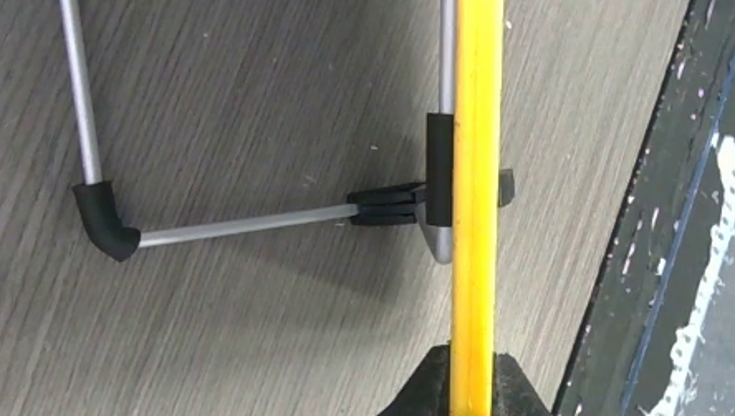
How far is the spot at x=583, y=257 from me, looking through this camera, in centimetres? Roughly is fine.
The depth is 39 centimetres.
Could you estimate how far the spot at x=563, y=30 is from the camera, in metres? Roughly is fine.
The spot at x=563, y=30 sits about 0.36 metres away.
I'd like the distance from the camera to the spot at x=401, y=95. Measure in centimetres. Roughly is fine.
Maybe 31 centimetres.
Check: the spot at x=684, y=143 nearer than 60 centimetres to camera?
yes
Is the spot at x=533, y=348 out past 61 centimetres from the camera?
no
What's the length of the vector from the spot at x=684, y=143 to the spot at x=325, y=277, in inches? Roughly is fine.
Just about 11 inches.
